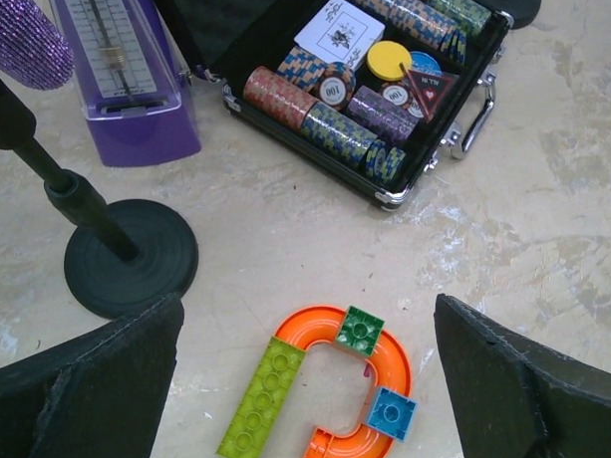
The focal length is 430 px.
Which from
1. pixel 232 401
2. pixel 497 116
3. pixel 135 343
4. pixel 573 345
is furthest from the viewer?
pixel 497 116

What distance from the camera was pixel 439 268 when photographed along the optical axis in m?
0.412

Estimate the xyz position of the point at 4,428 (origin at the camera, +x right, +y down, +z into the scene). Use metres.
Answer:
(-0.047, 0.031, 0.069)

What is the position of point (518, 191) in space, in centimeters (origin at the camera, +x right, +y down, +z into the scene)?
(23.2, -4.1, 45.1)

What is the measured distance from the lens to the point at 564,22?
0.552m

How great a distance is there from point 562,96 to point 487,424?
0.534 meters

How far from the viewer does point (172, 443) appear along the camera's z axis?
0.340m

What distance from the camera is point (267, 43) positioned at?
0.446 m

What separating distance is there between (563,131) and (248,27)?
376 mm

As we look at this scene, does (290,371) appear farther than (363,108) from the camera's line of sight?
No

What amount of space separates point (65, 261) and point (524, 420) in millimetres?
380

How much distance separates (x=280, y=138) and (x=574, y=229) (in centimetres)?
32.6

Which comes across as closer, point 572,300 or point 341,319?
point 341,319

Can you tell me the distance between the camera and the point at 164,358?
132mm

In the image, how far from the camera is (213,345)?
0.369 m

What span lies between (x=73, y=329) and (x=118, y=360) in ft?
0.999

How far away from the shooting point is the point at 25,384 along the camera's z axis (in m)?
0.076

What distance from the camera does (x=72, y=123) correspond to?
431 mm

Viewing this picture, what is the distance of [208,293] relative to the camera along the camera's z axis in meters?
0.385

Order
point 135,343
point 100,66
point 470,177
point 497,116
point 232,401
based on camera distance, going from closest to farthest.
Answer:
point 135,343
point 100,66
point 232,401
point 470,177
point 497,116

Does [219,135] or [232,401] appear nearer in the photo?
[232,401]

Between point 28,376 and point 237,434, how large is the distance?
0.897 feet

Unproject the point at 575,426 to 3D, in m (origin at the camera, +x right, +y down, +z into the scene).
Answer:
(0.041, 0.030, 0.062)
